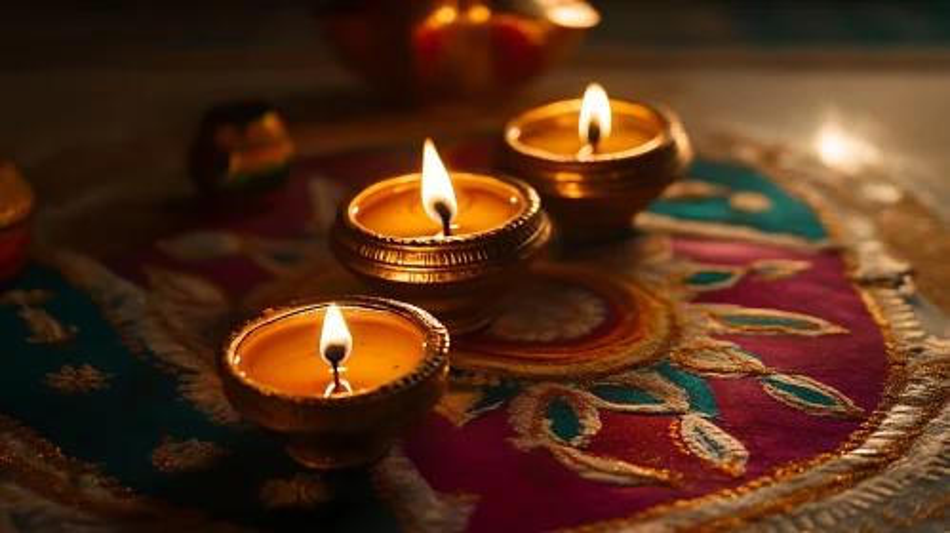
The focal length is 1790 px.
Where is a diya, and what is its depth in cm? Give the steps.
Pixel: (337, 375)
Opposite edges: (223, 385), (448, 366)
Apparent size = √((448 - 223)² + (385 - 366)²) = 226 px
Real size ≈ 6.5 cm
Depth = focal length × real size / apparent size = 1790 × 6.5 / 226 = 51.5 cm
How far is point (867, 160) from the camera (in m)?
0.729
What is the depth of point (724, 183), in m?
0.714
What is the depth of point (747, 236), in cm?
66.3
